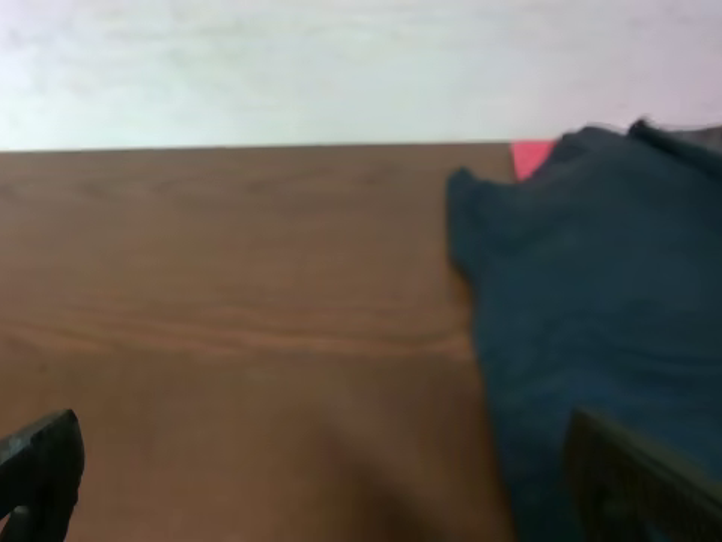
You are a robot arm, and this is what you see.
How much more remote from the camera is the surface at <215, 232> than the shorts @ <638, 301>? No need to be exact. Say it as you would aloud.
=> Five inches
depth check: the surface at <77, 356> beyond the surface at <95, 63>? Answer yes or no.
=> No
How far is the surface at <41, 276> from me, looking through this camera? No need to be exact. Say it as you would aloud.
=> Sixteen inches
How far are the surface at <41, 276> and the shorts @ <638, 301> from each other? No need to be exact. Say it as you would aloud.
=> Nineteen inches
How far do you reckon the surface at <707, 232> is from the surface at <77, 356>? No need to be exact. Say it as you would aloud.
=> Eighteen inches
